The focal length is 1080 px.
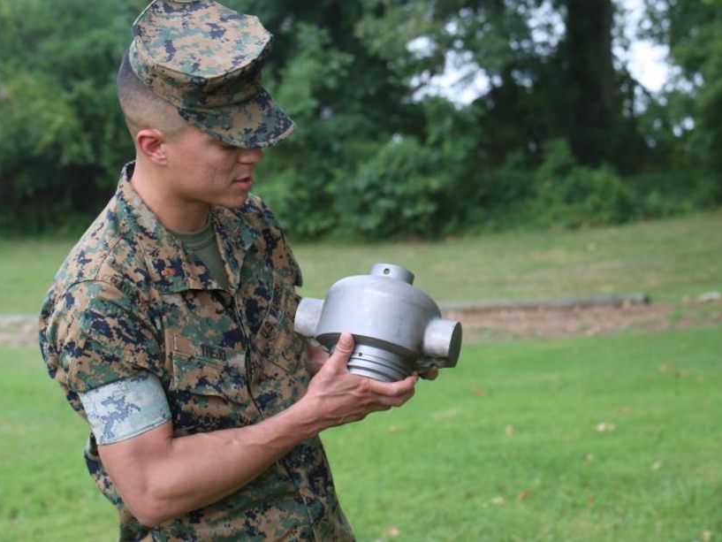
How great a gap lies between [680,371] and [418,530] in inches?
174

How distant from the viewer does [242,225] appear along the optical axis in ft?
9.08

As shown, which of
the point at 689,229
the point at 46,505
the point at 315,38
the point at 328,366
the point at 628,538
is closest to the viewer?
the point at 328,366

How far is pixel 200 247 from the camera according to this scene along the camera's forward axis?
264 centimetres

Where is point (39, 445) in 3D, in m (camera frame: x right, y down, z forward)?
(-2.24, 1.21, 7.62)

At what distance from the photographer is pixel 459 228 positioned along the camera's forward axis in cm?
2427

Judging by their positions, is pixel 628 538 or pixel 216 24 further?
pixel 628 538

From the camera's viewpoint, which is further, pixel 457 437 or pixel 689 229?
pixel 689 229

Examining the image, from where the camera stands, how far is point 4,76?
89.3 ft

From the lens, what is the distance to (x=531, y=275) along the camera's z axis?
17521mm

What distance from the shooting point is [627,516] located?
540 centimetres

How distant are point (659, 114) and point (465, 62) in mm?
5014

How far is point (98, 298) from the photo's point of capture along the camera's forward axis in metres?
2.36

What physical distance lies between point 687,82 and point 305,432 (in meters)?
22.2

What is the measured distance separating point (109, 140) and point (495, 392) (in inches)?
792

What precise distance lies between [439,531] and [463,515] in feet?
0.75

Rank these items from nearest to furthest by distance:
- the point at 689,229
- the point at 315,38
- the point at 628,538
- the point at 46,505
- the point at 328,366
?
1. the point at 328,366
2. the point at 628,538
3. the point at 46,505
4. the point at 689,229
5. the point at 315,38

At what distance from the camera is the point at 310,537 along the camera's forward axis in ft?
8.86

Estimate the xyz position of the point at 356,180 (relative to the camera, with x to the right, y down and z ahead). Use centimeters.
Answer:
(-10, -200, 2408)

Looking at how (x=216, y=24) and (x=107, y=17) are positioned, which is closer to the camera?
(x=216, y=24)

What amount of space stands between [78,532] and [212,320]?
11.6 ft

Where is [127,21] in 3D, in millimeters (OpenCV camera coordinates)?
(-5432, -5806, 25434)

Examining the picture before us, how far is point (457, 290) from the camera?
1636cm
